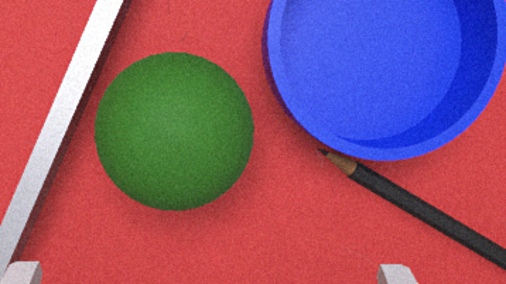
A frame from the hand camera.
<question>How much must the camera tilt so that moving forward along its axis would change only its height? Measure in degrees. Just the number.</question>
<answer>9</answer>
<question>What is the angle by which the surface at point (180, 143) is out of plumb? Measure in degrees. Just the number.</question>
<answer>83</answer>
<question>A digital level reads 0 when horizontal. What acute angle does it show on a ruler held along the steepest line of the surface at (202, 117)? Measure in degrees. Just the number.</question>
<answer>23</answer>
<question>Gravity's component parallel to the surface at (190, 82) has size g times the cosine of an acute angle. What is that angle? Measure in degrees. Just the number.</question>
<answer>51</answer>
